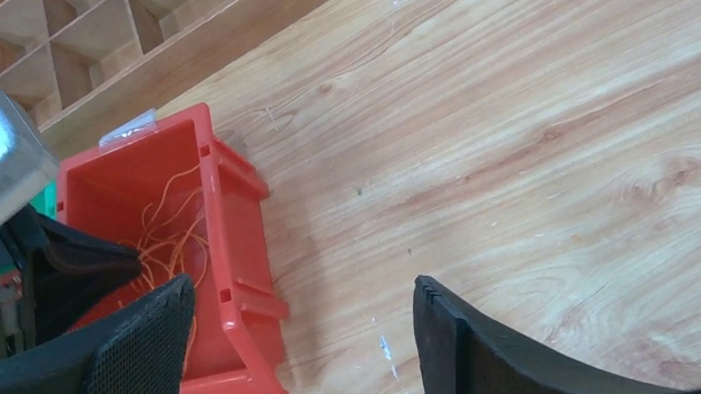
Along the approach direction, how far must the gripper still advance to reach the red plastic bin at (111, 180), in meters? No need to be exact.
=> 0.16m.
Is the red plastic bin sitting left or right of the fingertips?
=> Left.
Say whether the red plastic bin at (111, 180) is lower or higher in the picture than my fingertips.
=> Higher.
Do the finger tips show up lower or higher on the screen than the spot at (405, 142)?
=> Lower.
